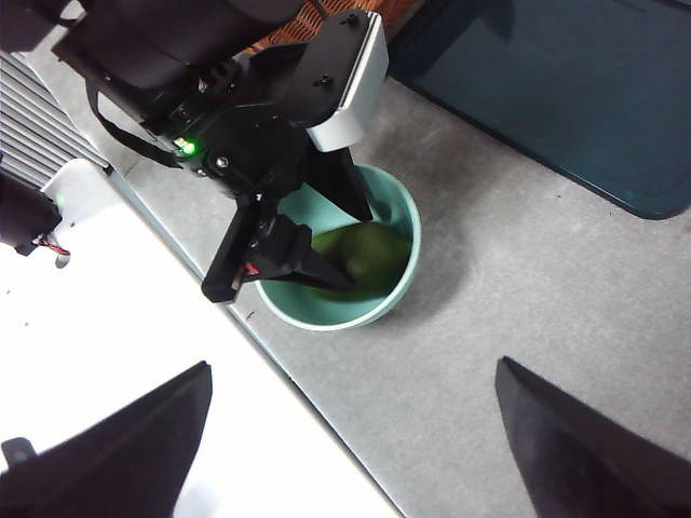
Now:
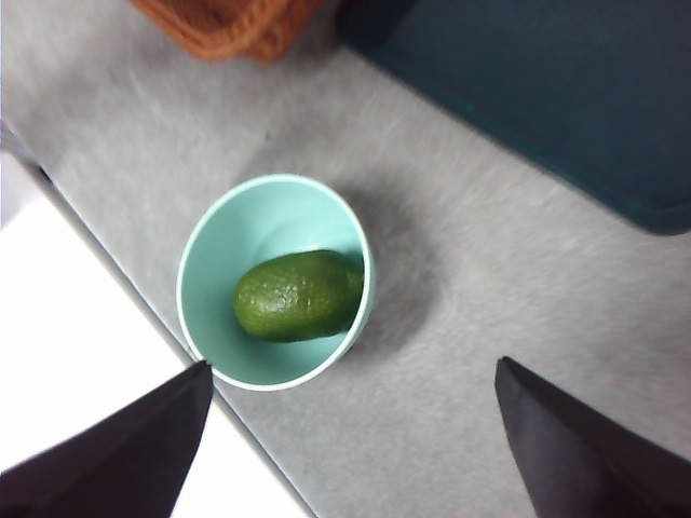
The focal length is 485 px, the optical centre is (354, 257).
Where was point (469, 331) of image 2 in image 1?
[494, 298]
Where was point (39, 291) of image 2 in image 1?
[109, 272]
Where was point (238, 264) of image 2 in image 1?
hidden
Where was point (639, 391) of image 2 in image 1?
[638, 341]
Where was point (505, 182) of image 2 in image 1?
[524, 180]
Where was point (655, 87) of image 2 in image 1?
[644, 108]
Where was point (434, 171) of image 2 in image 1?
[464, 171]
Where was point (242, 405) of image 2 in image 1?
[293, 365]
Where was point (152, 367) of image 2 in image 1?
[212, 334]
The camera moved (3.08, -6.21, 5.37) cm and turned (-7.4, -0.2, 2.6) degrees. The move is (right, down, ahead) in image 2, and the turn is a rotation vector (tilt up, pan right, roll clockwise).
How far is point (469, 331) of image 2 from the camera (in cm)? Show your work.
Same point in image 1: (494, 298)
Lens distortion: small
Without the rotation = (494, 298) rotated by (7.4, 0.2, -2.6) degrees = (496, 229)
Shift in y = 229 − 331 = -102 px
Pixels from centre = 229 − 257 = -28 px
Depth = (focal length × move down − pixels from centre × move ahead) / shift = (485 × (-6.21) − (-28) × 5.37) / (-102) = (-3011.85 − (-150.36)) / (-102) = -2861.49 / (-102) = 28.1 cm
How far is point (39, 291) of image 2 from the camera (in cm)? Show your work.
Same point in image 1: (109, 272)
Lens distortion: small
Without the rotation = (109, 272) rotated by (7.4, 0.2, -2.6) degrees = (110, 220)
Shift in x = 110 − 39 = 71 px
Pixels from centre = 110 − 354 = -244 px
Depth = (focal length × move right − pixels from centre × move ahead) / shift = (485 × 3.08 − (-244) × 5.37) / 71 = (1493.8 − (-1310.28)) / 71 = 2804.08 / 71 = 39.5 cm
